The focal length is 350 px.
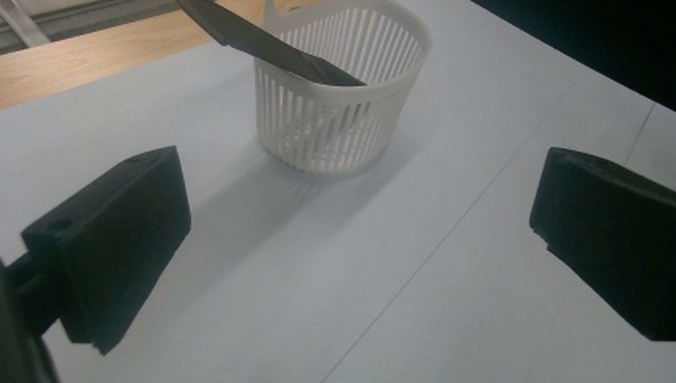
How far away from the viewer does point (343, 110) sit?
8.42 inches

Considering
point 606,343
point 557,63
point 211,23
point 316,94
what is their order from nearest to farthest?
1. point 211,23
2. point 316,94
3. point 606,343
4. point 557,63

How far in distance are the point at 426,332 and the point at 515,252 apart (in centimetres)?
10.7

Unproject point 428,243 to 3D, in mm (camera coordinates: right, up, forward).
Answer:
(68, -39, 261)

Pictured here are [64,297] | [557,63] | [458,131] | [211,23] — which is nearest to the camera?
[64,297]

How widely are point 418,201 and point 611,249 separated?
0.705ft

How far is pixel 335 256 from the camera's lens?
240 mm

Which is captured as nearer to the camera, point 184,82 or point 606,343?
point 606,343

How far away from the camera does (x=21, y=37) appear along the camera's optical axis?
118.9cm

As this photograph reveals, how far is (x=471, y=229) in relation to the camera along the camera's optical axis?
0.909 feet

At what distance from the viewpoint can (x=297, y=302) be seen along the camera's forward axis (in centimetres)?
21.6

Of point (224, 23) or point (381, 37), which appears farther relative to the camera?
point (381, 37)

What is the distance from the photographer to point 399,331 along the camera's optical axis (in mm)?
218

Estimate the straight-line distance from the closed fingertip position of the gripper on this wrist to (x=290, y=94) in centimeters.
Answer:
13.0

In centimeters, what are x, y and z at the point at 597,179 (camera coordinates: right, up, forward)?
(5.3, 0.2, 7.0)

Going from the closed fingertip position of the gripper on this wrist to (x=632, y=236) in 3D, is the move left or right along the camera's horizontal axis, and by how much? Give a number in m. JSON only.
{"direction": "right", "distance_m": 0.050}

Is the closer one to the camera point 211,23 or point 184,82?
point 211,23

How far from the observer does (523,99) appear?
0.404m

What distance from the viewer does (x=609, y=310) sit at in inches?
10.15

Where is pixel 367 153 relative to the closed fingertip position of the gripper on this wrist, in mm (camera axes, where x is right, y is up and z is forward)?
(18, 25, 162)

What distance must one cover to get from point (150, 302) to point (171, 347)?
0.097ft

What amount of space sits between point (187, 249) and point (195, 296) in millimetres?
32

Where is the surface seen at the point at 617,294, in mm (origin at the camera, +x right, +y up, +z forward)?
(55, -20, 68)

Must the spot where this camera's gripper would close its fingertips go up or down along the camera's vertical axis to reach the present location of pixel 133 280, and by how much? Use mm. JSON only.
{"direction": "down", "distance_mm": 22}

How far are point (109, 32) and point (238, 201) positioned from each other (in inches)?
10.64

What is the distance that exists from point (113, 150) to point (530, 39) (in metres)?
0.543

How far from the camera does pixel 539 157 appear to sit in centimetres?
34.8
